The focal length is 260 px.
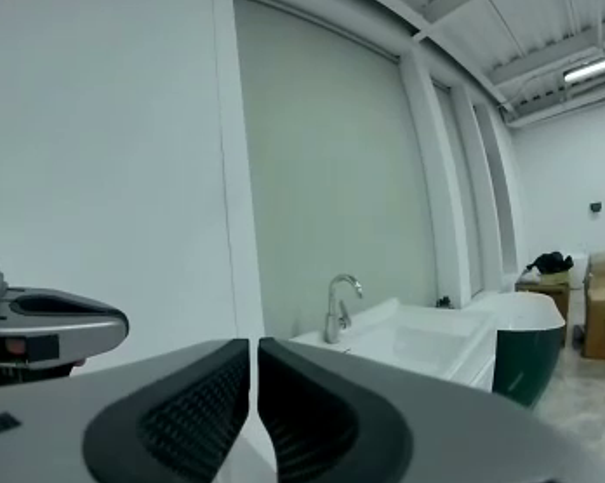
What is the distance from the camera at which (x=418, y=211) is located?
1.881m

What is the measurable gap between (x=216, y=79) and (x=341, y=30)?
128.9 centimetres

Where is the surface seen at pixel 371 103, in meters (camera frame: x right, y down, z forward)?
(0.490, -0.915, 1.643)

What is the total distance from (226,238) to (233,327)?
0.288 metres

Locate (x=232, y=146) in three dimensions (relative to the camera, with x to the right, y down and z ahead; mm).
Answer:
(-233, -322, 829)

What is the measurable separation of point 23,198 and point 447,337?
1.461m

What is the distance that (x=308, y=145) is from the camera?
1252 millimetres

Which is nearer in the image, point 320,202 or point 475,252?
point 320,202

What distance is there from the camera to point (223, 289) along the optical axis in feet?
2.615

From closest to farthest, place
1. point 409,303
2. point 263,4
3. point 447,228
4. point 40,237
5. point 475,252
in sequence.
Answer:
1. point 40,237
2. point 263,4
3. point 409,303
4. point 447,228
5. point 475,252

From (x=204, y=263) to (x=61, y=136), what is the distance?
57.1 cm

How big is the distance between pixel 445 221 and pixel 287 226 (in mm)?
1413

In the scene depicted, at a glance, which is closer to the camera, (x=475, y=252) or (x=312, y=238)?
(x=312, y=238)

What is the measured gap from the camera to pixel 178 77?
71.7cm

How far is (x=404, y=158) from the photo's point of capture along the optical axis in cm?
182.2

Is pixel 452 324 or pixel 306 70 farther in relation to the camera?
pixel 306 70

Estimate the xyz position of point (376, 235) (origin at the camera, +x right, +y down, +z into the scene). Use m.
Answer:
(0.429, -0.032, 1.538)

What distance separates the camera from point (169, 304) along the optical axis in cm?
69.3

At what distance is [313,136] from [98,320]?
4.209 feet

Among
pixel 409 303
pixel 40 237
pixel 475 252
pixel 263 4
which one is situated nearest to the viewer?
pixel 40 237

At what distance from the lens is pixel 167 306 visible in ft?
2.261

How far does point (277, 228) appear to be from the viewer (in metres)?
1.108

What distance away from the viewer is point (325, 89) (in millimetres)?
1374
